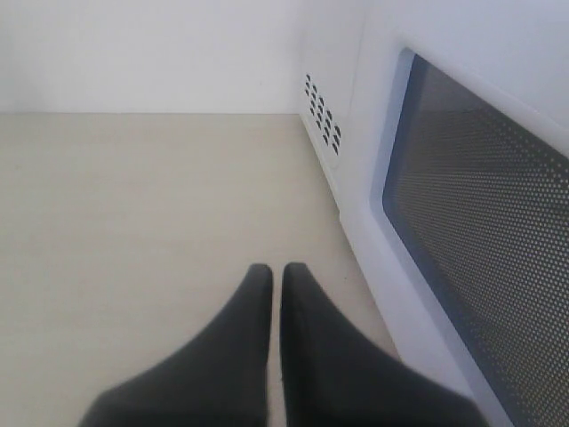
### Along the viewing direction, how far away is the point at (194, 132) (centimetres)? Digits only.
58.9

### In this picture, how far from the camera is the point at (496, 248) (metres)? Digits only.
0.208

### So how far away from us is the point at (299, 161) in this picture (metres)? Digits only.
0.534

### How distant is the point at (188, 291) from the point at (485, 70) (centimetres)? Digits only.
25.9

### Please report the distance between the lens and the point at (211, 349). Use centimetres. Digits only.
7.1

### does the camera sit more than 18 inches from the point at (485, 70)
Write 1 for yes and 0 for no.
0

